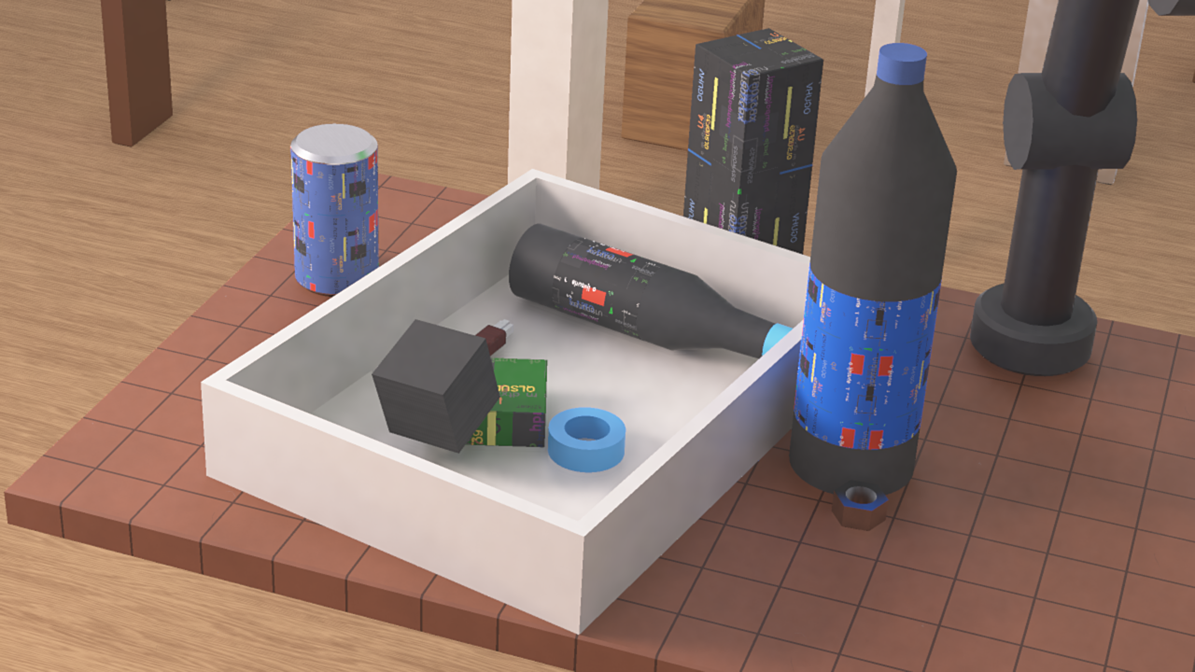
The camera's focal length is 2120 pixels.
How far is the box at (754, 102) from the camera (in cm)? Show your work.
Physical span ~ 15.7 cm
Edges: (740, 234), (762, 30)
Span in the image = sqrt((762 - 740)**2 + (234 - 30)**2) = 205 px
Distance = focal length * physical span / span in the image = 2120 * 15.7 / 205 = 162.4 cm
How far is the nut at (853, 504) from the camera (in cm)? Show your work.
Physical span ~ 3.6 cm
Edges: (833, 501), (886, 510)
Span in the image = sqrt((886 - 833)**2 + (510 - 501)**2) = 54 px
Distance = focal length * physical span / span in the image = 2120 * 3.6 / 54 = 141.3 cm
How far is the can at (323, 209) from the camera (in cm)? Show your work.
Physical span ~ 6.4 cm
Edges: (293, 210), (377, 209)
Span in the image = sqrt((377 - 293)**2 + (210 - 209)**2) = 84 px
Distance = focal length * physical span / span in the image = 2120 * 6.4 / 84 = 161.5 cm
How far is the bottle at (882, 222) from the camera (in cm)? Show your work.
Physical span ~ 30.3 cm
Edges: (854, 479), (902, 43)
Span in the image = sqrt((902 - 854)**2 + (479 - 43)**2) = 439 px
Distance = focal length * physical span / span in the image = 2120 * 30.3 / 439 = 146.3 cm
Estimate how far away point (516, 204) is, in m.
1.674
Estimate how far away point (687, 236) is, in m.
1.632
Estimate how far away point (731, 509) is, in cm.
143.5
